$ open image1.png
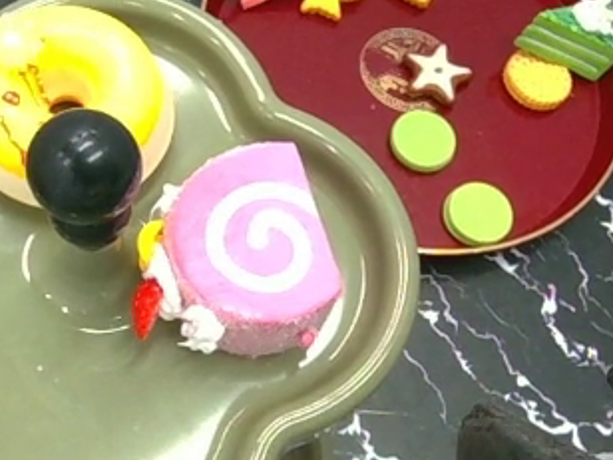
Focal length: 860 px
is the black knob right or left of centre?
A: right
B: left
B
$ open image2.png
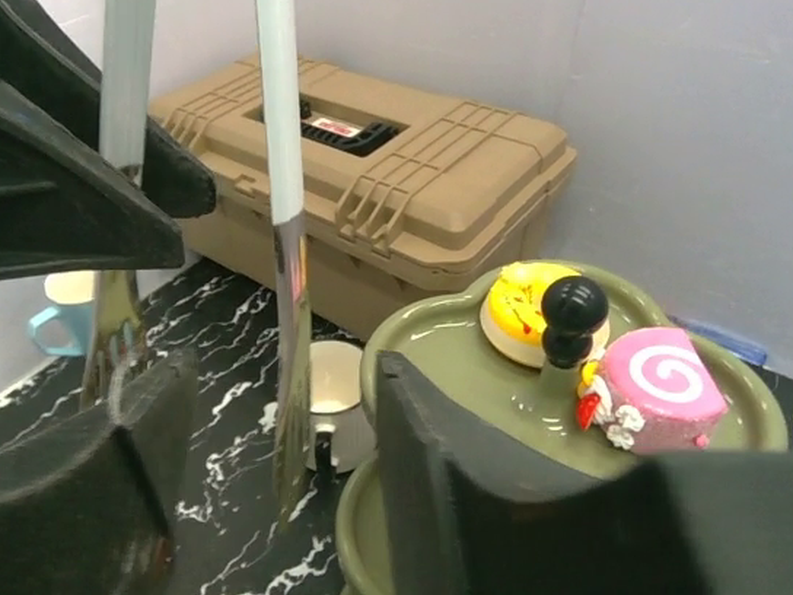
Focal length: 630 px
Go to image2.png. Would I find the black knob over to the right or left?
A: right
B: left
A
